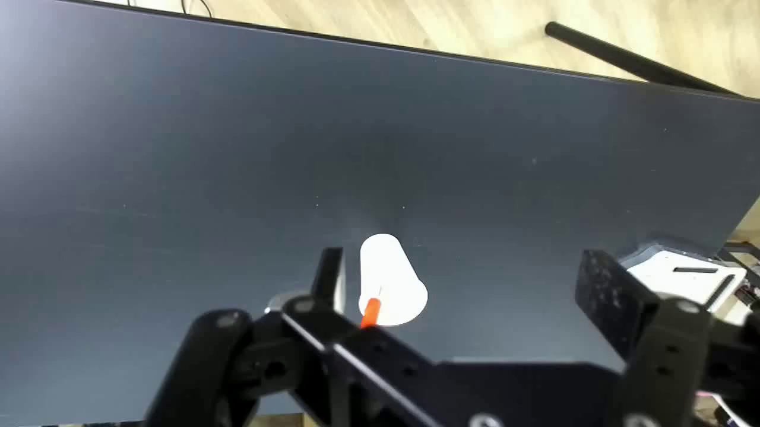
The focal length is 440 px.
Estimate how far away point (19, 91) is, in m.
0.45
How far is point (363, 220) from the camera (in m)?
0.62
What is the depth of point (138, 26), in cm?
43.8
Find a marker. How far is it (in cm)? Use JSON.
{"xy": [371, 313], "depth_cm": 55.9}
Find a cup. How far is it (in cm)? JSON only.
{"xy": [389, 267], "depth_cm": 57.8}
